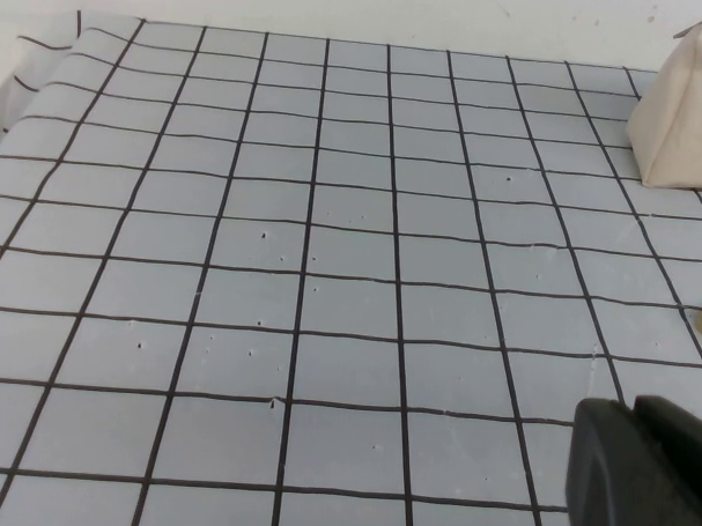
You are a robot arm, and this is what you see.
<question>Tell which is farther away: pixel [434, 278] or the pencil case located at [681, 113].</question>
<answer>From the camera's viewpoint, the farther of pixel [434, 278] and the pencil case located at [681, 113] is the pencil case located at [681, 113].</answer>
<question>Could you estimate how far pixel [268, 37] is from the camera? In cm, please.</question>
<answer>Seen from the camera, pixel [268, 37] lies at a depth of 57.2 cm.</answer>
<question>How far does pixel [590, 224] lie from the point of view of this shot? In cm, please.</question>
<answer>Relative to the camera, pixel [590, 224] sits at a depth of 41.3 cm.</answer>
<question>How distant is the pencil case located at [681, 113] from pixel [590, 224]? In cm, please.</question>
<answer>The distance of pixel [590, 224] from the pencil case located at [681, 113] is about 8.8 cm.</answer>
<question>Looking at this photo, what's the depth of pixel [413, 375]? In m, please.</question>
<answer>Seen from the camera, pixel [413, 375] lies at a depth of 0.313 m.</answer>
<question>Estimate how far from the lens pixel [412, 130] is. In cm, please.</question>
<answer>The z-distance from the camera to pixel [412, 130] is 48.1 cm.</answer>
